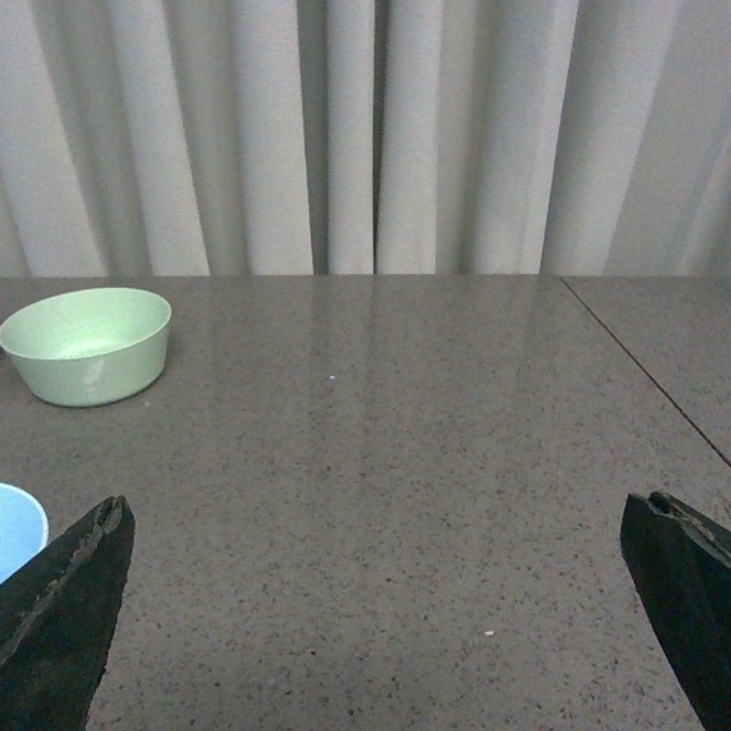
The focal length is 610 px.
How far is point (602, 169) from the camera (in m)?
0.580
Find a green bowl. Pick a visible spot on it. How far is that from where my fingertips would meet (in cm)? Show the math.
Where the fingertips would meet: at (359, 509), depth ≈ 10.0 cm
Green bowl: at (108, 366), depth ≈ 39.2 cm
Forward = object depth − fingertip depth = 39.2 − 10.0 = 29.2 cm
Right of the fingertips ≈ -13.9 cm
Down from the fingertips ≈ -2.7 cm
Distance = √(forward² + right² + down²) = √(29.2² + (-13.9)² + (-2.7)²) = 32.5 cm
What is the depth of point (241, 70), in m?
0.541
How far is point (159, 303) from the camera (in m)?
0.464
